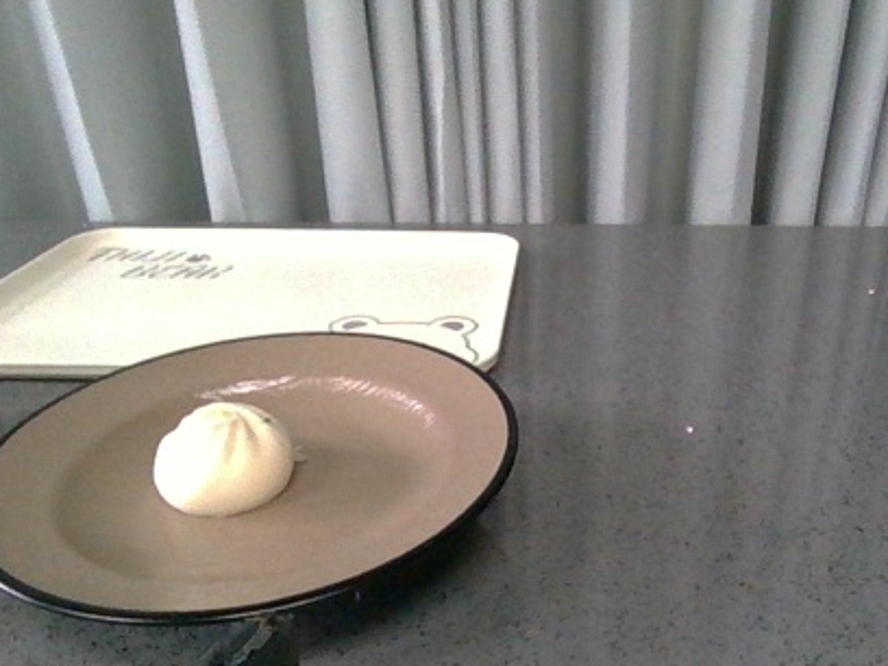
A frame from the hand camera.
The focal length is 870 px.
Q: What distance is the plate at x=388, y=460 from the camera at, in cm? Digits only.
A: 40.7
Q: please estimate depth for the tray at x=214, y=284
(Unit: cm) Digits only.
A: 66.4
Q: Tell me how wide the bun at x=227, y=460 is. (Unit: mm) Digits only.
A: 57
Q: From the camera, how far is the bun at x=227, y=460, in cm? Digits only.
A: 35.9
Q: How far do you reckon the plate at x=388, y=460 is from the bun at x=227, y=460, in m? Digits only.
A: 0.075
